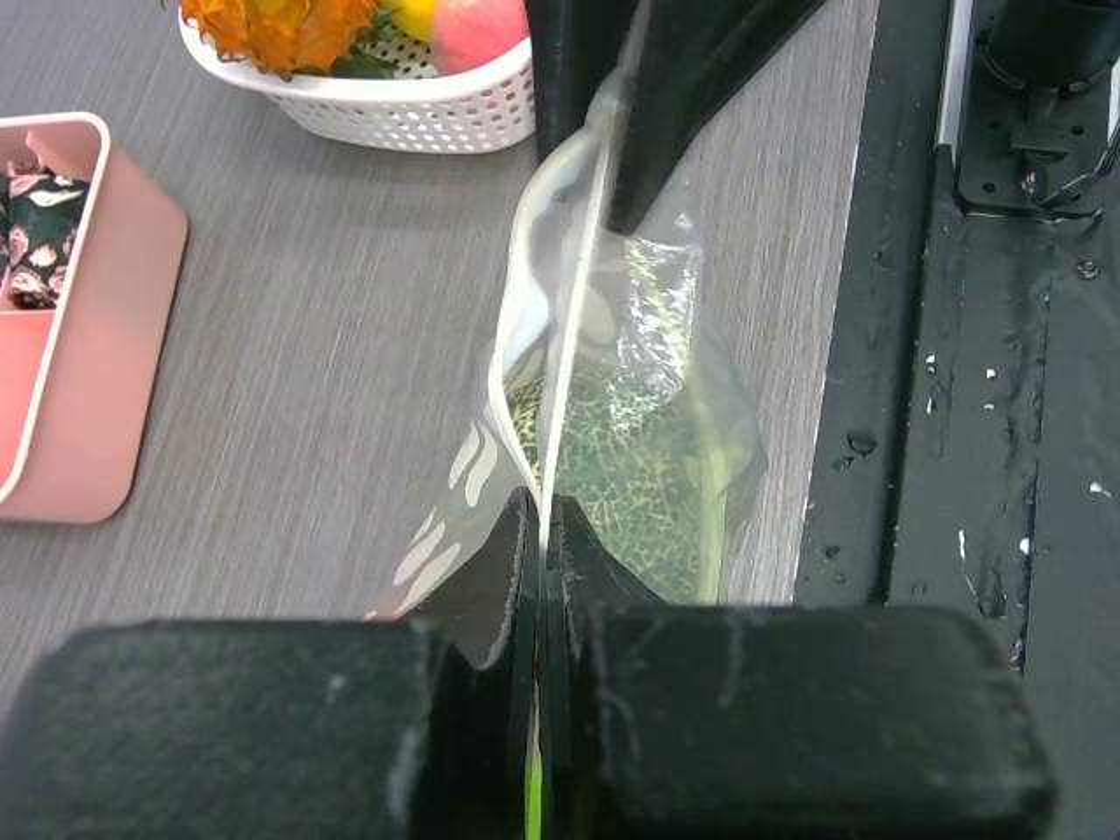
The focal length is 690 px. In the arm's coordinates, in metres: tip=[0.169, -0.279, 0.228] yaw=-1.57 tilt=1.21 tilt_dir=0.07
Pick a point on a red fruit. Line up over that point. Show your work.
Red fruit: pixel (473, 30)
Spot straight below the gripper: (634, 590)
Gap right in the picture ≈ -0.068 m
Gap up in the picture ≈ 0.294 m
Picture right, in the arm's axes = (cos(yaw), sin(yaw)) = (cos(-1.57), sin(-1.57)) = (0.001, -1.000)
Picture up, in the arm's axes = (-sin(yaw), cos(yaw)) = (1.000, 0.001)
Move = gap right × picture right + gap up × picture up = -0.068 × (0.001, -1.000) + 0.294 × (1.000, 0.001) = (0.294, 0.068) m
New position = tip + move = (0.169, -0.279) + (0.294, 0.068) = (0.463, -0.211) m
Length of the move = √(0.294² + 0.068²) = 0.302 m
Already lined up (within 0.02 m)? 0.302 ≥ 0.02, so no
